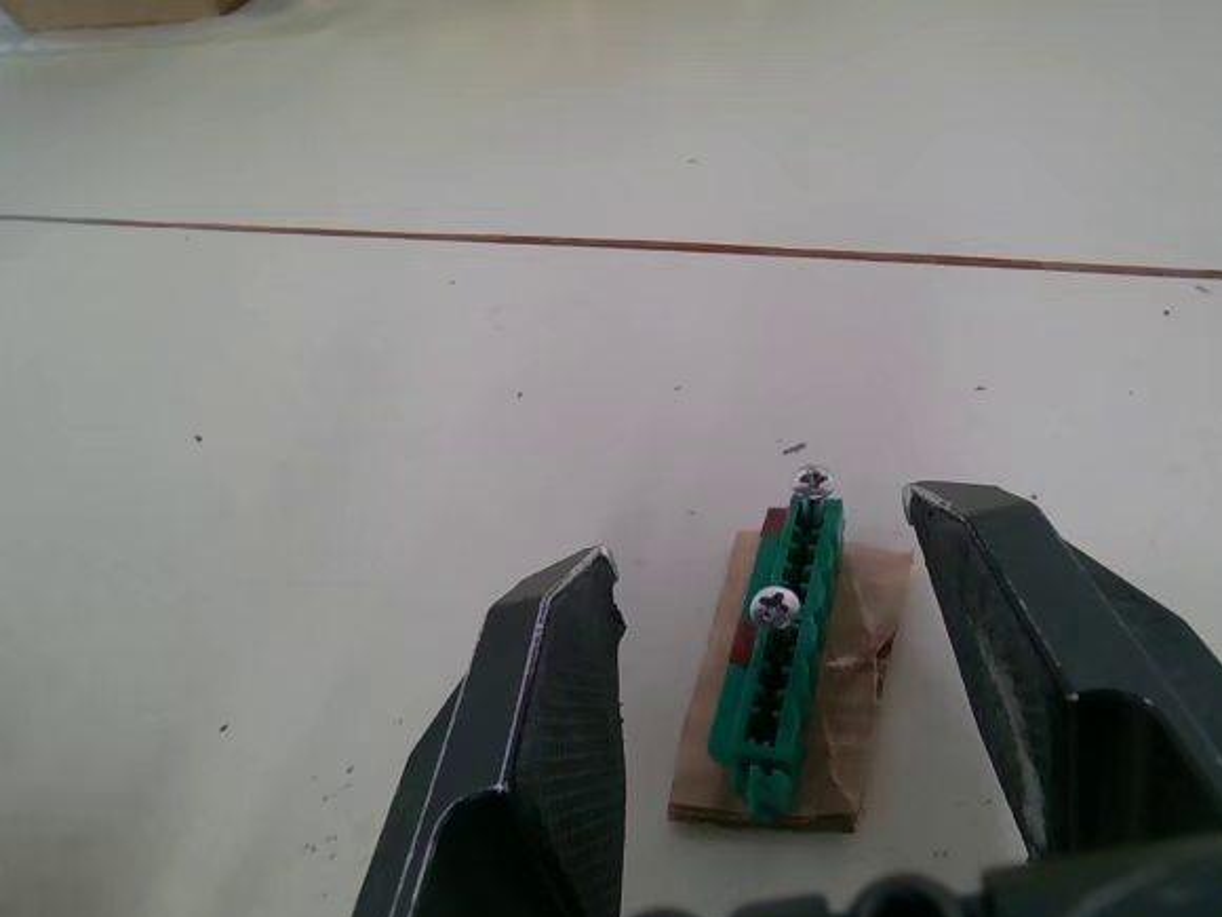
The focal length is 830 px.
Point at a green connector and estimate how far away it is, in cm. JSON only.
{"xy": [765, 705], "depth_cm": 10.4}
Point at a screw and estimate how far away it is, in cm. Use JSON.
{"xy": [774, 610], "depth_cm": 10.8}
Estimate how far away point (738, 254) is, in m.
0.18
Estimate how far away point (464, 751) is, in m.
0.07
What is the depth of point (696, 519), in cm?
14.1
